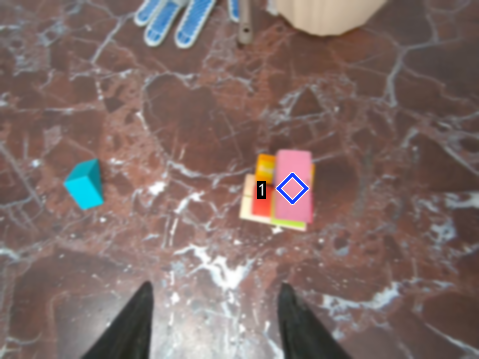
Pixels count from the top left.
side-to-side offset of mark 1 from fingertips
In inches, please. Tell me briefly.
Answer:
The lateral offset of mark 1 from the gripper fingertips is 2.9in right.
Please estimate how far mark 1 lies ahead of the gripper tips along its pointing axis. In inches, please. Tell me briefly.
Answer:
The approach depth from the fingertips to mark 1 is about 4.1in.
